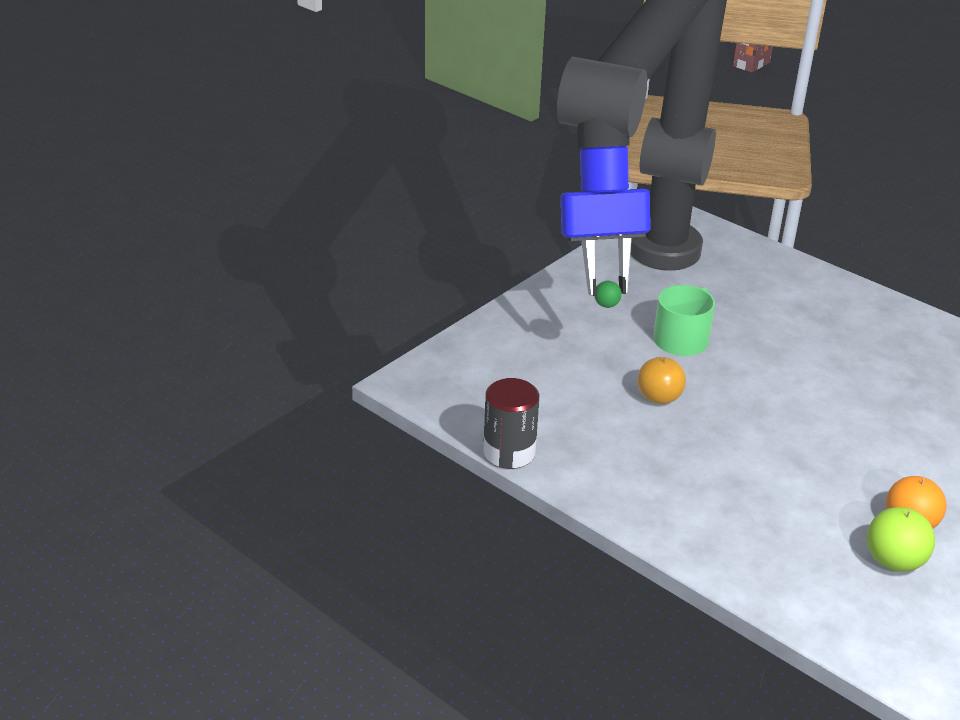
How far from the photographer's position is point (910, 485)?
5.728ft

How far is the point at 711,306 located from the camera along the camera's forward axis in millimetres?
2086

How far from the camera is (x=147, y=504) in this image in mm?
2726

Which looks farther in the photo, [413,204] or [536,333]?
[413,204]

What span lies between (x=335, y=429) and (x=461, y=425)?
1.054 metres

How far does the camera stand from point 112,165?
3.886 meters

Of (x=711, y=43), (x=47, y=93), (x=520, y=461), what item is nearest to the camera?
(x=520, y=461)

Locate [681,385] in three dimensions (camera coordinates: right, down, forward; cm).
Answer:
(29.7, 3.8, 195.2)

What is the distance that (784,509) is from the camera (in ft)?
5.916

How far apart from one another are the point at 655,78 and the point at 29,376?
2391 mm

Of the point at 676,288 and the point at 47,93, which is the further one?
the point at 47,93

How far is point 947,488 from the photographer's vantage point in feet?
6.063

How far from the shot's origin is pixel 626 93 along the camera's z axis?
1830 millimetres

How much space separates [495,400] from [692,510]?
30.6 cm

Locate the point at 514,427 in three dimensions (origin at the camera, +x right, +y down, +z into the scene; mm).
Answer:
(47, 92, 1804)

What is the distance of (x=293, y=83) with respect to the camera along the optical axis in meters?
4.375

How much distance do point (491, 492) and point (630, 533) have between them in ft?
3.434
